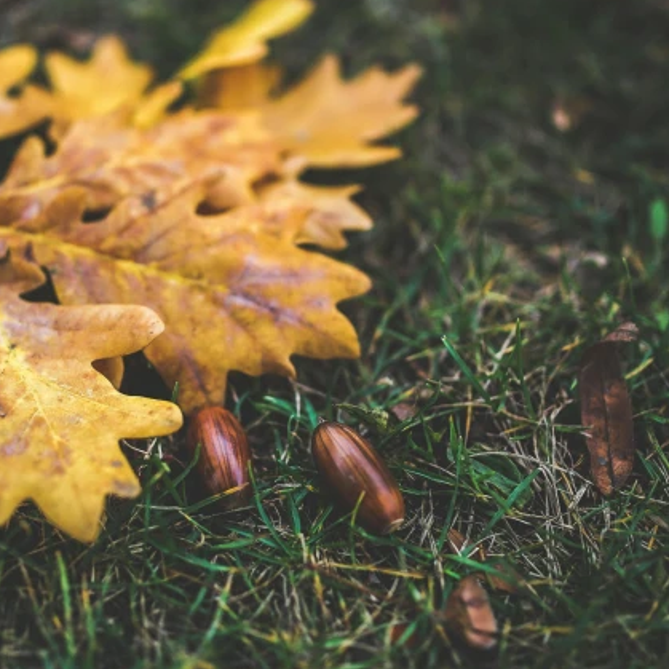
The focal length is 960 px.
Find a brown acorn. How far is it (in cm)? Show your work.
Pixel: (358, 478)
Edges: (320, 425), (395, 529)
Span in the image = sqrt((395 - 320)**2 + (529 - 425)**2) = 128 px
Real span ~ 2.7 cm
Distance from the camera = focal length * real span / span in the image = 960 * 2.7 / 128 = 20.2 cm
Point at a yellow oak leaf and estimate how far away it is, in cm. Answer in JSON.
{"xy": [195, 285], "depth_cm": 22.1}
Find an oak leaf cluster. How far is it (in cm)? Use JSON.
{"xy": [74, 221], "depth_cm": 22.7}
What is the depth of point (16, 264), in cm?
22.1
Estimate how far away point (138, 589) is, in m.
0.20
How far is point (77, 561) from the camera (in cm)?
20.2
